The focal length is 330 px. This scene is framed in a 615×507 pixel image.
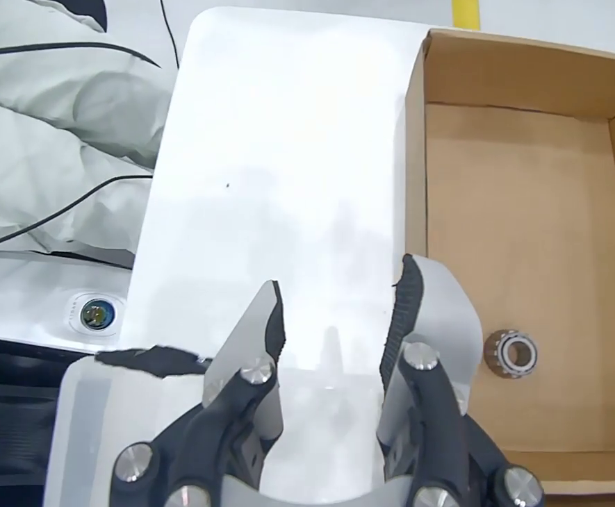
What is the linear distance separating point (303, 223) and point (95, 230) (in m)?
0.338

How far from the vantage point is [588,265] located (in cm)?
25.9

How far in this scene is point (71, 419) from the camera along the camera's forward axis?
0.165 meters

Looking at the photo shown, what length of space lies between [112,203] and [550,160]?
1.664ft

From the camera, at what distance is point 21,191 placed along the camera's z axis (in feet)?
1.415

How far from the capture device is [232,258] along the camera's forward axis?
28.0cm

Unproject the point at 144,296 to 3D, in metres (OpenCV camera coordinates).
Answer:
(-0.134, 0.035, 0.274)

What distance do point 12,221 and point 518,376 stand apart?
0.598 meters

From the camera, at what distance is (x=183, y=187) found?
0.985ft

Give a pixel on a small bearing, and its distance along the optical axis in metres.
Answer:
(511,353), 0.239 metres

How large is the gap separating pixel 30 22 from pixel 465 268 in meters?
0.634

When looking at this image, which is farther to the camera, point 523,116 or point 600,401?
point 523,116

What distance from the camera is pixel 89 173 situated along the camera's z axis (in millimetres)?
458

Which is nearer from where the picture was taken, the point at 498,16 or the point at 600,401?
the point at 600,401

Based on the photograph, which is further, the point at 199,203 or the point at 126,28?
the point at 126,28

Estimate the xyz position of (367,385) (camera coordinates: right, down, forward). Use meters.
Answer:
(0.045, 0.101, 0.245)

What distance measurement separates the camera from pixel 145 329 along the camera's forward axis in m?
0.266

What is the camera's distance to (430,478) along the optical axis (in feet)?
0.183
